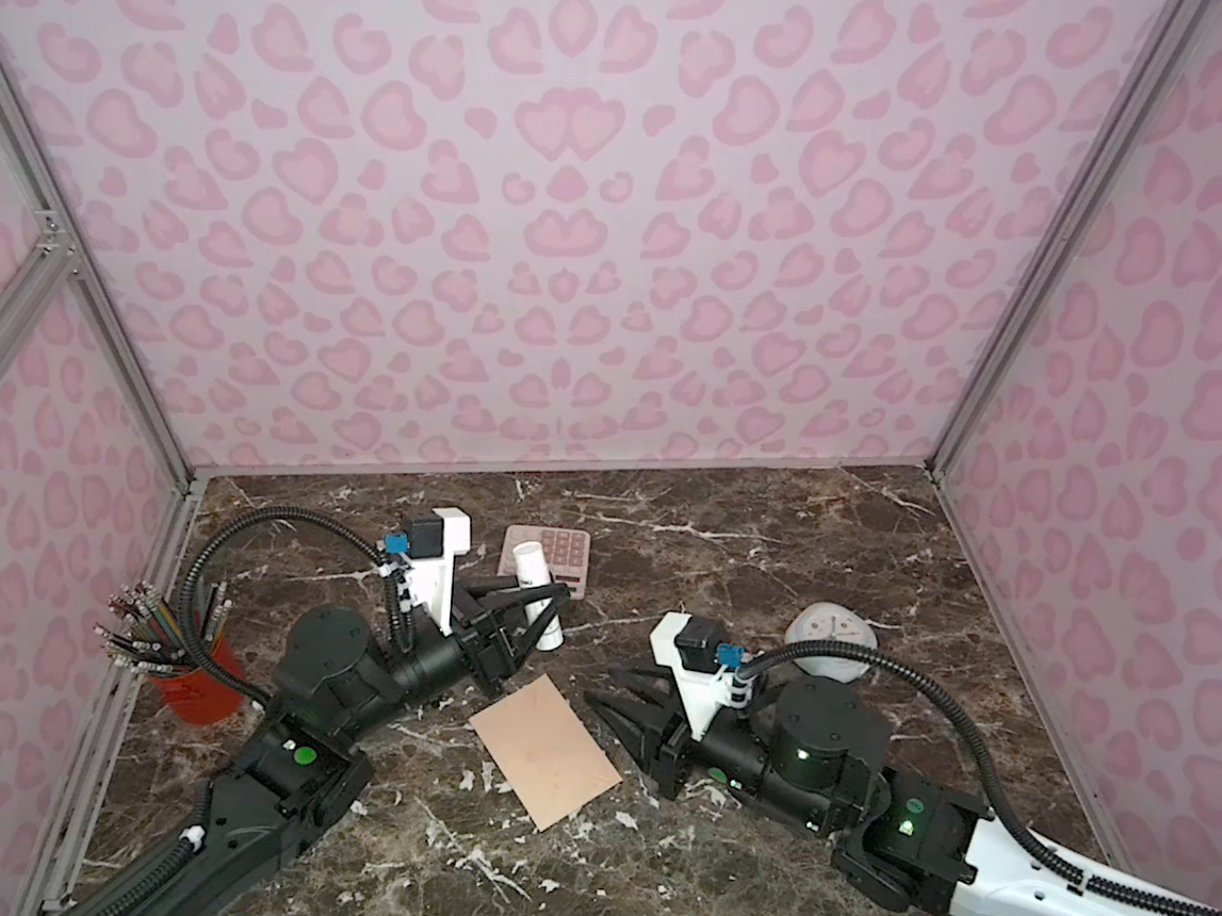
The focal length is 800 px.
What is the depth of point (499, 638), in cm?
61.2
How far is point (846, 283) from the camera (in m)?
1.038
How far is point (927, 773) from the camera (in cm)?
91.5
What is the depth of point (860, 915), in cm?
82.3
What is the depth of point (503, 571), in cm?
108.1
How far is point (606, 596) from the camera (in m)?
1.076
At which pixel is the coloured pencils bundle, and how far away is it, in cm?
(142, 631), 86.0 cm
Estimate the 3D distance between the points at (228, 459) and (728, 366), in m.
0.779
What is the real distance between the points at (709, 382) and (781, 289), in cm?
16.7
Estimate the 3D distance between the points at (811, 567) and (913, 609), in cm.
13.9
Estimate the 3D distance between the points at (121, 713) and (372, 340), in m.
0.581
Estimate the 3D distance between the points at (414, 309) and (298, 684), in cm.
67.5
